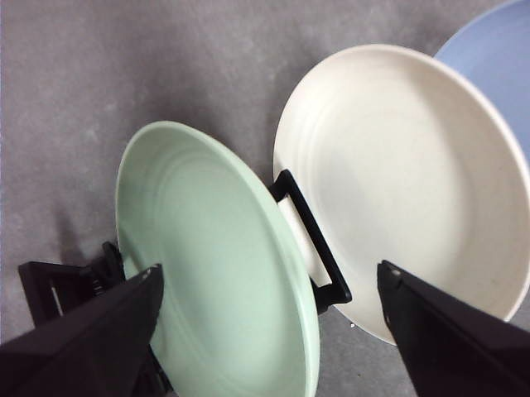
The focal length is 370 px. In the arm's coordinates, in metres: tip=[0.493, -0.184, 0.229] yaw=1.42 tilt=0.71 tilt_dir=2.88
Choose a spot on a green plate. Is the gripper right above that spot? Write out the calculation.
Green plate: pixel (214, 273)
Going straight down, the gripper lands at: (257, 296)
Offset right in the picture ~ -0.026 m
Offset up in the picture ~ 0.017 m
Picture right, in the arm's axes = (cos(yaw), sin(yaw)) = (cos(1.42), sin(1.42)) = (0.150, 0.989)
Picture up, in the arm's axes = (-sin(yaw), cos(yaw)) = (-0.989, 0.150)
Move = offset right * picture right + offset up * picture up = -0.026 * (0.150, 0.989) + 0.017 * (-0.989, 0.150) = (-0.021, -0.023) m
Goal = tip + move = (0.493, -0.184) + (-0.021, -0.023) = (0.472, -0.207) m
Length of the move = sqrt((-0.021)**2 + (-0.023)**2) = 0.031 m
Lined up (within 0.02 m)? 0.031 >= 0.02, so no
